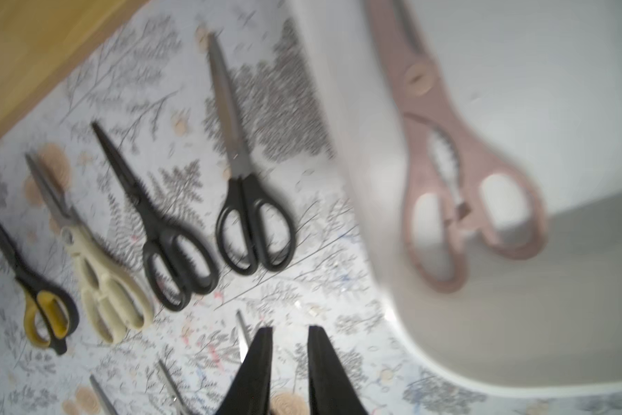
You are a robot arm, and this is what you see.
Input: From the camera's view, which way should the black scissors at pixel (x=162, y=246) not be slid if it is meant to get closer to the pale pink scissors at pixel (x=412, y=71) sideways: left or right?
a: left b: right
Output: a
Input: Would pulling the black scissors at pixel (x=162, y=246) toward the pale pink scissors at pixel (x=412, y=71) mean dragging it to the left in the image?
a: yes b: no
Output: b
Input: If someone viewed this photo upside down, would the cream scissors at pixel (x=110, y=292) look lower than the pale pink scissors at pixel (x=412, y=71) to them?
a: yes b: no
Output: b
